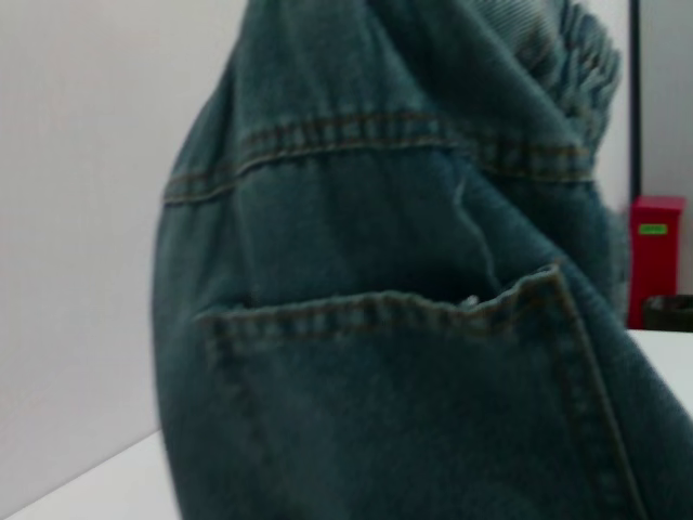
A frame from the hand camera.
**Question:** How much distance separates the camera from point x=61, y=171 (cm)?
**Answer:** Looks like 42 centimetres.

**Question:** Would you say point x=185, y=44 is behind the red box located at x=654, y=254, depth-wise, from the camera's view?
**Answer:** no

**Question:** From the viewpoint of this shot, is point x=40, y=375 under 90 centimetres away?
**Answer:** yes

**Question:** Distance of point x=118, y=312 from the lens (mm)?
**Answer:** That's 477 millimetres.

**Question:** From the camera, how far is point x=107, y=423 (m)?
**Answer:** 0.48 metres or so.

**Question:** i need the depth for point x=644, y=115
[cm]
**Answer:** Estimated at 144 centimetres.

